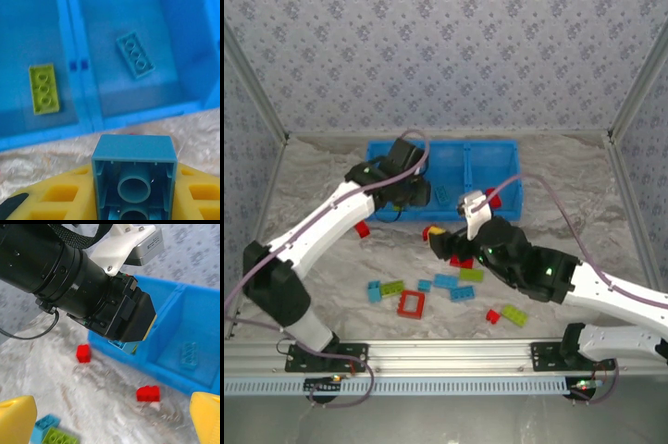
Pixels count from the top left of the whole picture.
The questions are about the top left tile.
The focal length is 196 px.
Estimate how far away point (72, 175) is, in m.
0.075
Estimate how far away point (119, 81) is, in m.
0.295
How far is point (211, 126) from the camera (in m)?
0.308
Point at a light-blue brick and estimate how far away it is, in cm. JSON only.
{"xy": [134, 155], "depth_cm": 7.2}
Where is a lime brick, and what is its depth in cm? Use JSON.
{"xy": [44, 88], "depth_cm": 26.0}
